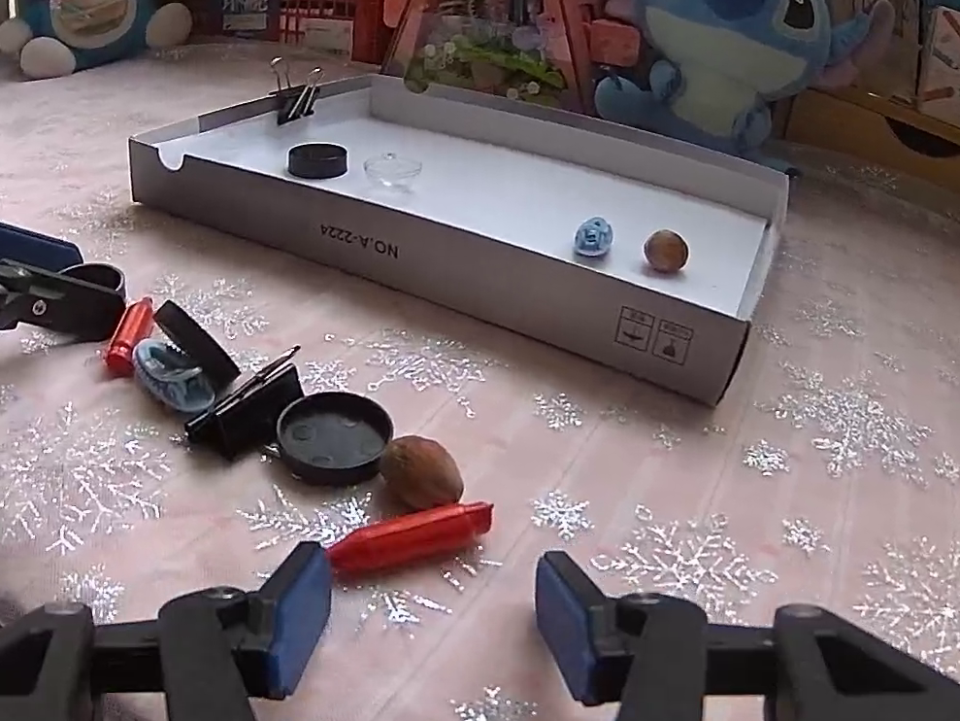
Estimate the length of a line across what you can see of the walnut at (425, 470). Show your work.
Physical span: about 2.0 cm
Endpoints: (382, 479), (456, 464)
Span in pixels = sqrt((456 - 382)^2 + (479 - 464)^2) = 76 px
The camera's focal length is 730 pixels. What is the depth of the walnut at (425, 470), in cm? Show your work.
Depth = focal length * physical span / span in pixels = 730 * 2.0 / 76 = 19.2 cm
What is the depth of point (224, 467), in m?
0.20
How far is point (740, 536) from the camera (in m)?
0.19
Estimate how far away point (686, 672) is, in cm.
7.4
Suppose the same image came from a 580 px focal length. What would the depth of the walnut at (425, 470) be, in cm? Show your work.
Depth = focal length * physical span / span in pixels = 580 * 2.0 / 76 = 15.3 cm
